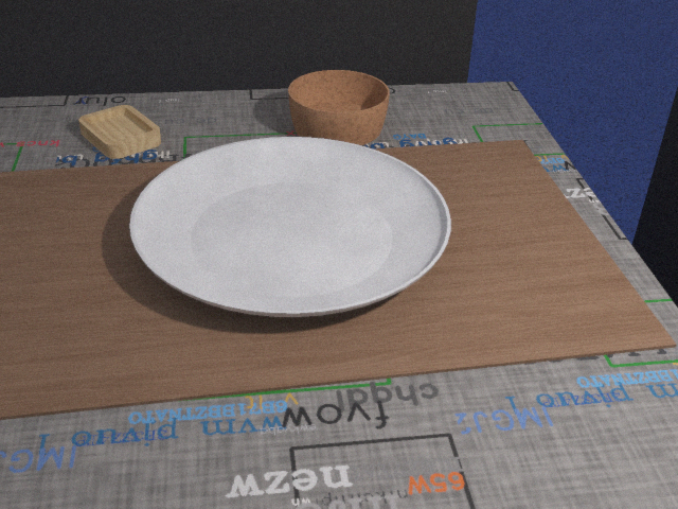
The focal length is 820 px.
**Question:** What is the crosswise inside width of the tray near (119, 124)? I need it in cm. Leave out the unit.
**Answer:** 4.6

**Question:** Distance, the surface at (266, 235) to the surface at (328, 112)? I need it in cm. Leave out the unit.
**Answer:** 16.9

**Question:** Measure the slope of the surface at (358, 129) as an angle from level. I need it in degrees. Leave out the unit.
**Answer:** 81

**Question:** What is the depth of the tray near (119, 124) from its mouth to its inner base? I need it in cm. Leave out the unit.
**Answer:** 0.8

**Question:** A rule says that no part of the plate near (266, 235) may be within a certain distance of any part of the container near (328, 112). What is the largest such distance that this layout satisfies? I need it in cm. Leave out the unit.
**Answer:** 2.5

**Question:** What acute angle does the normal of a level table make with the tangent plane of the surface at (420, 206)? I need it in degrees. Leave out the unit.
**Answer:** 64

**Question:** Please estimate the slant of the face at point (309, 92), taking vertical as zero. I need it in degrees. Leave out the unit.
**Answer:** 8

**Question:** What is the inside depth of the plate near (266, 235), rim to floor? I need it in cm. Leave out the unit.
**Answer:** 2.3

